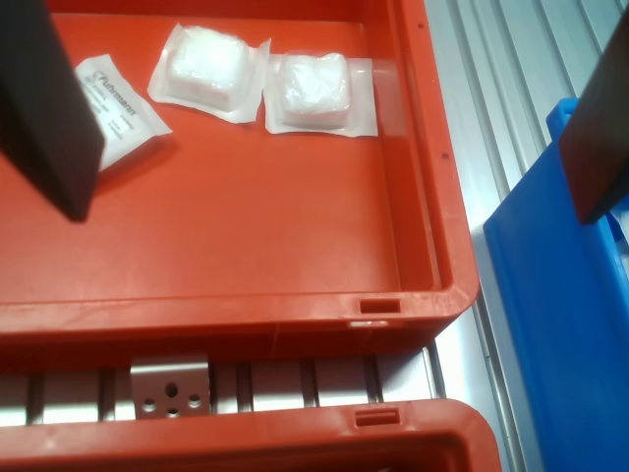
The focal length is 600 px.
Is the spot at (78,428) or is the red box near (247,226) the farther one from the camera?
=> The more distant is the red box near (247,226).
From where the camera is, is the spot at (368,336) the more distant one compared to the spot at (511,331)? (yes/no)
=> no
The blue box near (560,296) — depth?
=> The blue box near (560,296) sits about 13.3 inches away.
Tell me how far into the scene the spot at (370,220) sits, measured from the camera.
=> About 16.6 inches.
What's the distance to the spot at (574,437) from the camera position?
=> 13.1 inches or so.
